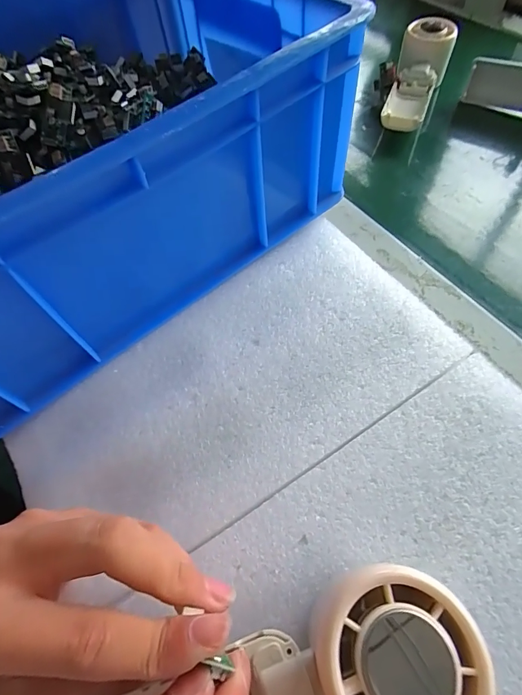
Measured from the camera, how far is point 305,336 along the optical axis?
0.250 m

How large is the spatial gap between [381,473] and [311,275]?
0.145 metres

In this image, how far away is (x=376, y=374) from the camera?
0.232 meters

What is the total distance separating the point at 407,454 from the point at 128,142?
0.680 ft

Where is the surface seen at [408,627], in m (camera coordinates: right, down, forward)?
(0.050, 0.095, 0.127)

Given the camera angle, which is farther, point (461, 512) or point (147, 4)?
point (147, 4)

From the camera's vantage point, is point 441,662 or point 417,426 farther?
point 417,426

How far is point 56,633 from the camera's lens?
116 millimetres

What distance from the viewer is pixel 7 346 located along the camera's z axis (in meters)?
0.202

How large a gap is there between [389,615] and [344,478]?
0.253ft

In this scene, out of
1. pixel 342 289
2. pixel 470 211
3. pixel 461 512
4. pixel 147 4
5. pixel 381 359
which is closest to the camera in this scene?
pixel 461 512

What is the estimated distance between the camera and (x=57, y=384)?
0.788 feet

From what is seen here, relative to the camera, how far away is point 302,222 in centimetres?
30.0

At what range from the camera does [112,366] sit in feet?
0.817

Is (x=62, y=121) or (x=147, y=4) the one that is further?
(x=147, y=4)

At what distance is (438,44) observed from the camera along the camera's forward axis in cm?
42.1

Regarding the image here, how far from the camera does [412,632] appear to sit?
12.6 cm

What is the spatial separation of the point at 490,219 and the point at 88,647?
0.598 metres

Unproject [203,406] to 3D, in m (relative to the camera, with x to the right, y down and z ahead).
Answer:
(-0.035, 0.036, 0.229)

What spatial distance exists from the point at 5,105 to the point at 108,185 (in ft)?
0.504

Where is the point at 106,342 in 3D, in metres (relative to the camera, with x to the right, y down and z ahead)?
(-0.101, -0.003, 0.245)

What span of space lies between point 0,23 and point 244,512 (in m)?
0.378

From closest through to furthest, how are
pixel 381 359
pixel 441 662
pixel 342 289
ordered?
pixel 441 662, pixel 381 359, pixel 342 289
